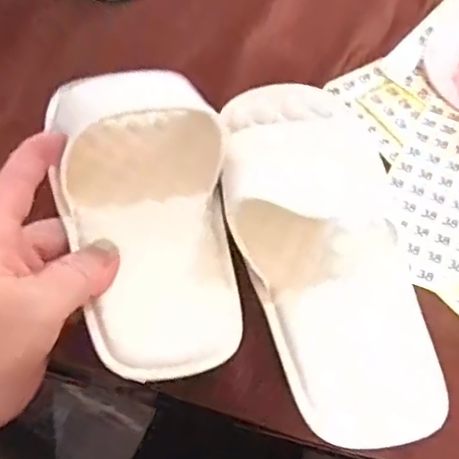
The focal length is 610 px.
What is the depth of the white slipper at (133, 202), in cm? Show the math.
Edges: (125, 71), (167, 381)
Physical size parallel to the image plane ~ 17.3 cm
Apparent size = sqrt((167 - 125)**2 + (381 - 71)**2) = 313 px
Depth = focal length * physical size / apparent size = 610 * 17.3 / 313 = 33.7 cm
